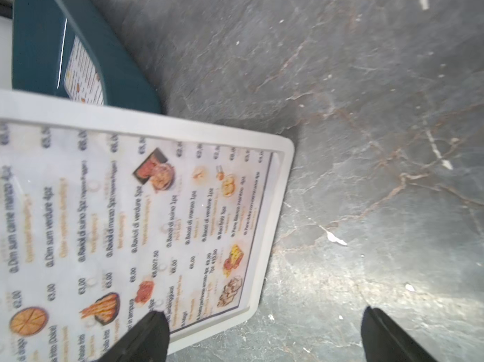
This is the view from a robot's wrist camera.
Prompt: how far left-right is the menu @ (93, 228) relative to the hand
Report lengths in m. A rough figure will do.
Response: 0.09 to the left

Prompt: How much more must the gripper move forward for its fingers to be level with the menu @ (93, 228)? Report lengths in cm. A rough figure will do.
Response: 4

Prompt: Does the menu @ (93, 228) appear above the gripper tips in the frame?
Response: yes

